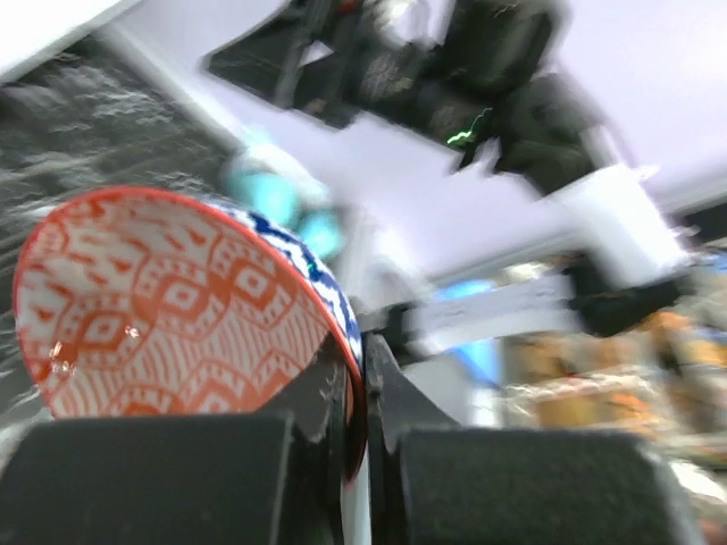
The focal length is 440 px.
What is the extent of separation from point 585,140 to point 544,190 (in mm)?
47

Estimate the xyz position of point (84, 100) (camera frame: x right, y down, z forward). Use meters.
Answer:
(-0.311, -0.195, 0.485)

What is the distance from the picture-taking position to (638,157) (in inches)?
28.85

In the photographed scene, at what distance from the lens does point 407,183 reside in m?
0.834

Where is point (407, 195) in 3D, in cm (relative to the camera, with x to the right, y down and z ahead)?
(8.1, -15.6, 85.8)

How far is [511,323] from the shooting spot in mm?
548

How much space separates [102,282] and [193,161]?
47.4cm

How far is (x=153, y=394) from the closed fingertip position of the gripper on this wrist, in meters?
0.087

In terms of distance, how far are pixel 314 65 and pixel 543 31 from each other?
154mm

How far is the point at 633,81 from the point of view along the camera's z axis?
0.630 m

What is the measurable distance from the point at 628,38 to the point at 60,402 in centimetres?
72.5

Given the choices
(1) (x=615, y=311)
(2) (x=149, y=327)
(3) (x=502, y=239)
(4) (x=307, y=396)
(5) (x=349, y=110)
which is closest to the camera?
(4) (x=307, y=396)

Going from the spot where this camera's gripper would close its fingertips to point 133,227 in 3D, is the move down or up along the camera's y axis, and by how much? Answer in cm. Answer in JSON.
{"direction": "up", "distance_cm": 3.5}

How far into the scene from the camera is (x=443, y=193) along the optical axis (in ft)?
2.773

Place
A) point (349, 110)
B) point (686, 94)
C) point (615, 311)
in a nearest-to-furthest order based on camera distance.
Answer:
point (349, 110) < point (615, 311) < point (686, 94)

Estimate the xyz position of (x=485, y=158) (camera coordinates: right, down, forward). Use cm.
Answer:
(9.3, -9.2, 34.2)

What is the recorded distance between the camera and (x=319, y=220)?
630 millimetres

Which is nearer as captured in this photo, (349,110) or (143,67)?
(349,110)

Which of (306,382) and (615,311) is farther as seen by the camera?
(615,311)

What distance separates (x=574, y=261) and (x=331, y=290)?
47.6 centimetres

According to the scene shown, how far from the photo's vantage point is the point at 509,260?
95.8cm

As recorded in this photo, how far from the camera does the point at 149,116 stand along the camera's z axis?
54.7 centimetres

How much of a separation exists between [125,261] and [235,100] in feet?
1.997

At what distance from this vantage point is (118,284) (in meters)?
0.155

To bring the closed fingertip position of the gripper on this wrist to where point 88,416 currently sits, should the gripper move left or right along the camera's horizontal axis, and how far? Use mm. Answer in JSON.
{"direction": "left", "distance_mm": 19}

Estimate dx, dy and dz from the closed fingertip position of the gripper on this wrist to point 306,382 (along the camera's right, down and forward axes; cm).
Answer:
(-1.0, 0.3, -5.7)

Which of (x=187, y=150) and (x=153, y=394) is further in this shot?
(x=187, y=150)
